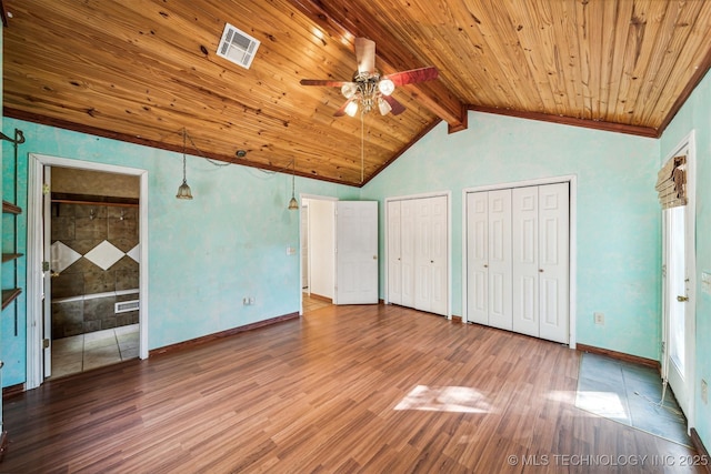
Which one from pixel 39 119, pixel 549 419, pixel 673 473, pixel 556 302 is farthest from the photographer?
pixel 556 302

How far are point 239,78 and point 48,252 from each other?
251cm

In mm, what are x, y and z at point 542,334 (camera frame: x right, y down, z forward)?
(2381, 1244, 3504)

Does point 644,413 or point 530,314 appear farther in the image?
point 530,314

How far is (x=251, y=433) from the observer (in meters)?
1.92

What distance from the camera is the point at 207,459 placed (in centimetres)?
171

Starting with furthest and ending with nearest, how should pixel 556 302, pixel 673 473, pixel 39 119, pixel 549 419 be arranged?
1. pixel 556 302
2. pixel 39 119
3. pixel 549 419
4. pixel 673 473

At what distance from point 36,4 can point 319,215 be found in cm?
437

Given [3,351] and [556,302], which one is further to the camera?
[556,302]

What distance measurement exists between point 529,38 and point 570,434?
2.81m

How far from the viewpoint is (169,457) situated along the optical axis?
172 cm

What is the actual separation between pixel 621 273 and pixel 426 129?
321 centimetres

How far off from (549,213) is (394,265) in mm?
2547

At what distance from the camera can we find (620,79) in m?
2.14

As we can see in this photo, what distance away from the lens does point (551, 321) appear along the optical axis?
11.3 feet

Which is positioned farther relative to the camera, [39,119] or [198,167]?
[198,167]

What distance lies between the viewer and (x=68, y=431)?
1.95m

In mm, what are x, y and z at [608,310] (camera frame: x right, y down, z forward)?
(2842, 825, 3098)

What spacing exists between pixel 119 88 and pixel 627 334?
220 inches

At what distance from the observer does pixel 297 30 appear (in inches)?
93.0

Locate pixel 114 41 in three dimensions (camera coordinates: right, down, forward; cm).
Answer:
(-180, -146, 206)

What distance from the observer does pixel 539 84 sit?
273cm

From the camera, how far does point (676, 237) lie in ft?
7.82
